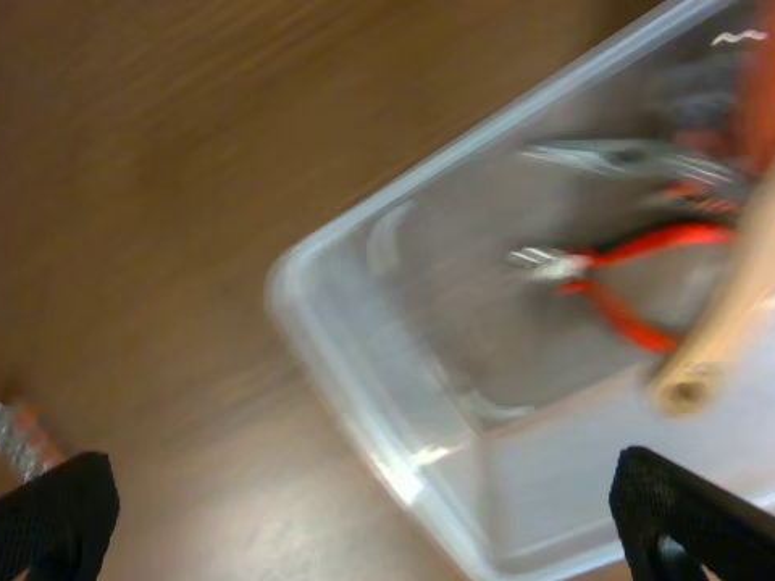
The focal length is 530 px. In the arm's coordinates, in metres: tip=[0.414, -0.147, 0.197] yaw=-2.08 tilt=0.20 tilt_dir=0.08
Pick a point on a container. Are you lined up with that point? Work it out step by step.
Container: at (480, 378)
Where the gripper would land: (407, 248)
Gap right in the picture ≈ 0.045 m
Gap up in the picture ≈ -0.077 m
Picture right, in the arm's axes = (cos(yaw), sin(yaw)) = (cos(-2.08), sin(-2.08)) = (-0.487, -0.873)
Picture up, in the arm's axes = (-sin(yaw), cos(yaw)) = (0.873, -0.487)
Move = gap right × picture right + gap up × picture up = 0.045 × (-0.487, -0.873) + (-0.077) × (0.873, -0.487) = (-0.089, -0.002) m
Goal = tip + move = (0.414, -0.147) + (-0.089, -0.002) = (0.325, -0.149) m
Length of the move = √((-0.089)² + (-0.002)²) = 0.089 m
Lined up (within 0.02 m)? 0.089 ≥ 0.02, so no
